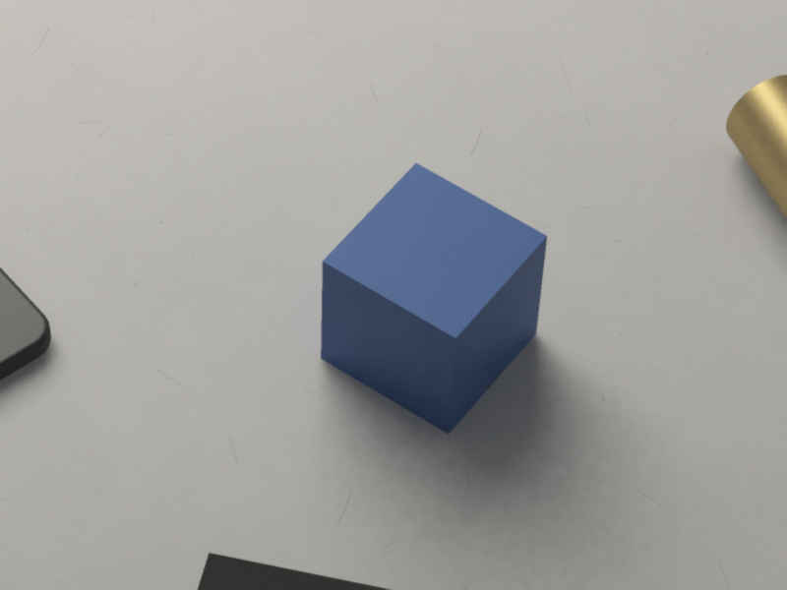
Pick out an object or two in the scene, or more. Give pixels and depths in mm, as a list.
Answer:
- cube [431,297]: 921 mm

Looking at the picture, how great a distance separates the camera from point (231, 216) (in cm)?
100.7

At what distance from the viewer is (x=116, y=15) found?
1.065 meters

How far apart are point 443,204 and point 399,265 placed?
3.0cm

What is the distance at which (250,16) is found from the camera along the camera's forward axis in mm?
1066

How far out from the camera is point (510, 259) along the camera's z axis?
932 mm

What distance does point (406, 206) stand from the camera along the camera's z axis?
944 mm

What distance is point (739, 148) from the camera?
1.017 meters

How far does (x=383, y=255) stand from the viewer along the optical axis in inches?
36.67

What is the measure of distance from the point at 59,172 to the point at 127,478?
0.436 feet

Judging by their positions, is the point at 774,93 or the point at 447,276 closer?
the point at 447,276

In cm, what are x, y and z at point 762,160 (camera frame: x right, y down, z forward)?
(12.7, -4.6, 100.2)

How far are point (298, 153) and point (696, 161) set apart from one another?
0.462 feet

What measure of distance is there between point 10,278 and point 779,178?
0.866 feet

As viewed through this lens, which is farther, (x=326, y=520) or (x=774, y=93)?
(x=774, y=93)

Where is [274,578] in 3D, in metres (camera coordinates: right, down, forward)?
(-0.035, 0.084, 0.858)

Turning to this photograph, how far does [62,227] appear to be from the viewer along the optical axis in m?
1.002

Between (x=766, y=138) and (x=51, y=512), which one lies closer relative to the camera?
(x=51, y=512)
